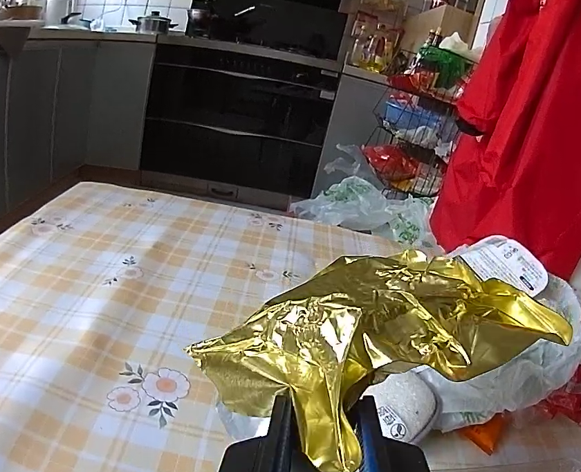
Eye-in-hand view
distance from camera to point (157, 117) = 79.7 in
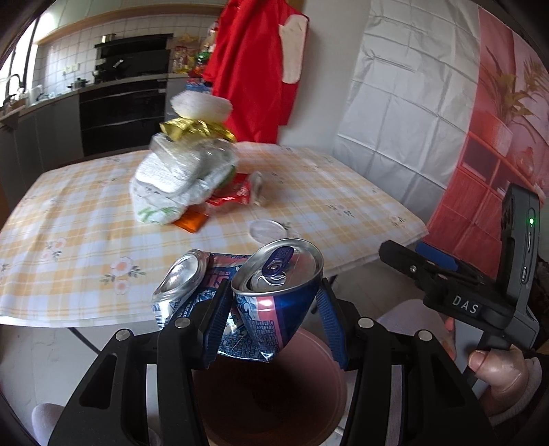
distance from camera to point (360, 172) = 36.2 in
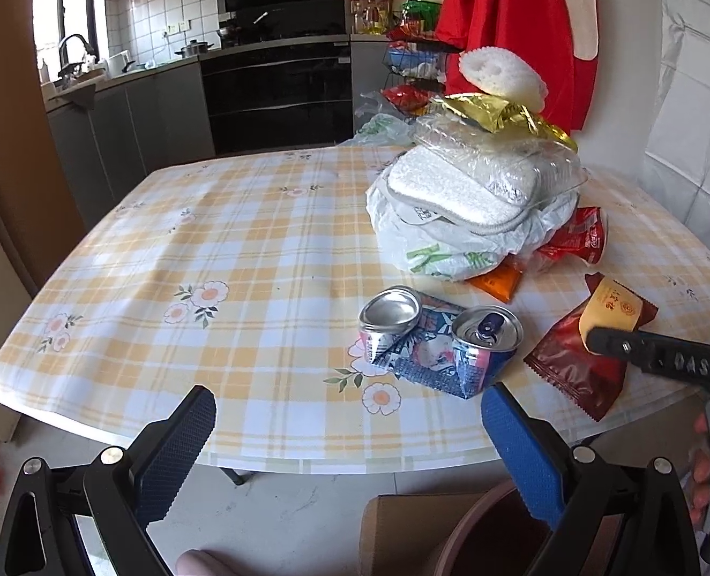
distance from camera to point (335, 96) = 68.9 in
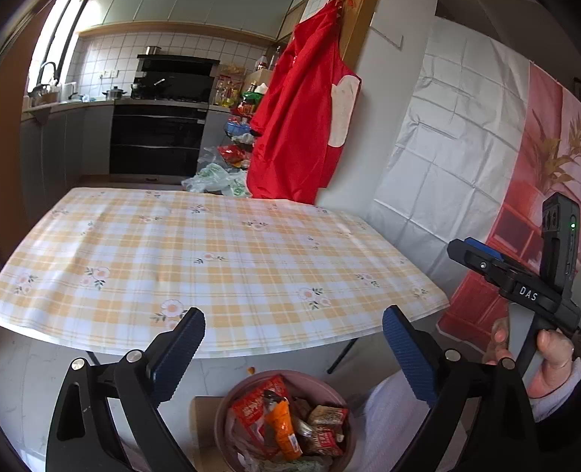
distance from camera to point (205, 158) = 61.7 in
